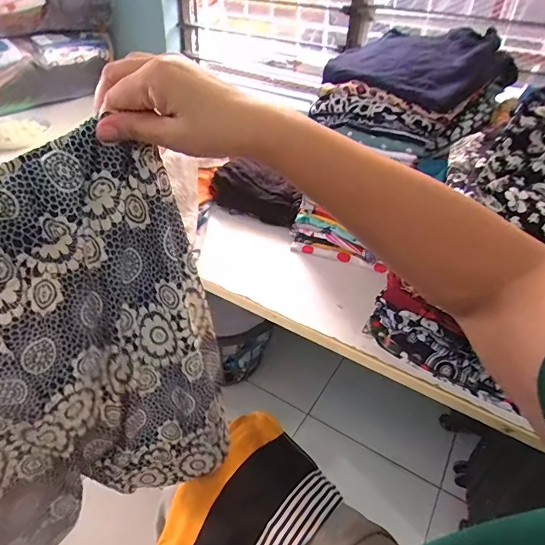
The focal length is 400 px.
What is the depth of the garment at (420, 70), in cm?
60.5
